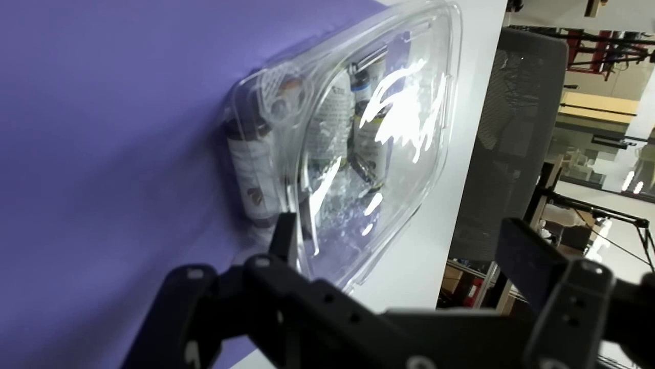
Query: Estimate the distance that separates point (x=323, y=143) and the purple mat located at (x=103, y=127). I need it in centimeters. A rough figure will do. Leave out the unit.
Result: 9
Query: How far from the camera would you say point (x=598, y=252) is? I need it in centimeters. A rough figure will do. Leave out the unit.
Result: 384
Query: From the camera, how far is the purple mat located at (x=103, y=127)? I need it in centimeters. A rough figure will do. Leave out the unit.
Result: 15
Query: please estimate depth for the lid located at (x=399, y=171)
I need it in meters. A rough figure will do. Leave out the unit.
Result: 0.27
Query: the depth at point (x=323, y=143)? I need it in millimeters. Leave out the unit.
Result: 181
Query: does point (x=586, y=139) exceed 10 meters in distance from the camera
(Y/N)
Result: N
